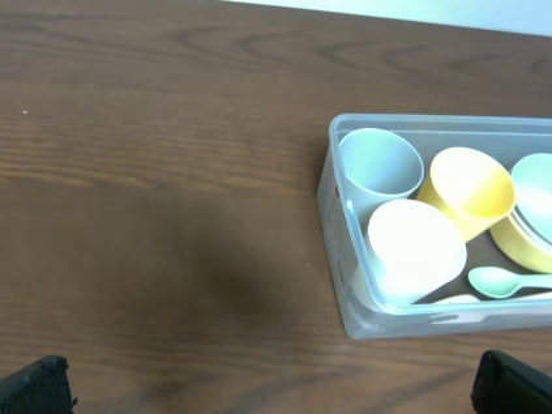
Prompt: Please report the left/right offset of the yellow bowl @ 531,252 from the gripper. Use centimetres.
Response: Right by 24.8 centimetres

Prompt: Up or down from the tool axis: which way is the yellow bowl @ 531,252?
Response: Down

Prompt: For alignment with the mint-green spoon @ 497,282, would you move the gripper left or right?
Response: Right

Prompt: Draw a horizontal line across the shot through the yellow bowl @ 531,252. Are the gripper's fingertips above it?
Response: No

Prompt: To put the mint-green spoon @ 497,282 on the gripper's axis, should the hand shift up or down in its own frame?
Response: Down

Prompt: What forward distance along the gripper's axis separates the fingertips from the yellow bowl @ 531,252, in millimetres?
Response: ~269 millimetres

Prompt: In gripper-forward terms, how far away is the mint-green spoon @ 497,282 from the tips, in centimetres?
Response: ~26.7 centimetres

